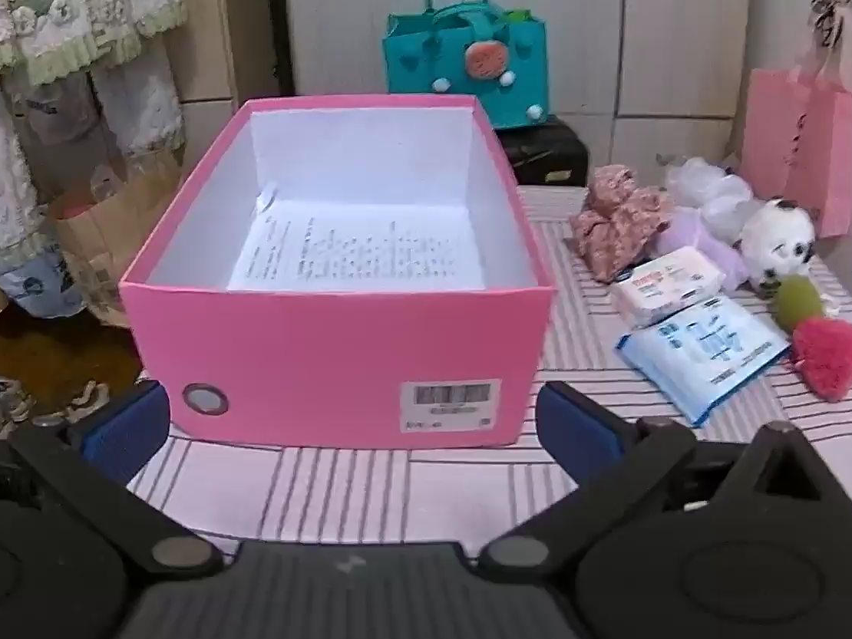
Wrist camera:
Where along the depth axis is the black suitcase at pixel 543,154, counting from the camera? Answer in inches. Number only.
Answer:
39.5
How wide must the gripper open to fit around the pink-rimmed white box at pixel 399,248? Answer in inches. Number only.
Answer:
8.3
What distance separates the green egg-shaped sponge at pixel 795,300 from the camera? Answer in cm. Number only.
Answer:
34.1
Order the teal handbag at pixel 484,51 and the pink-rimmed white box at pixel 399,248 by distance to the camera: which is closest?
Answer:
pink-rimmed white box
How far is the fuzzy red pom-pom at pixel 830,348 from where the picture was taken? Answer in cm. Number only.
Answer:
28.7
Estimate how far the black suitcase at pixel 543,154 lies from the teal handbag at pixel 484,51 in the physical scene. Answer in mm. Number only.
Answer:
223
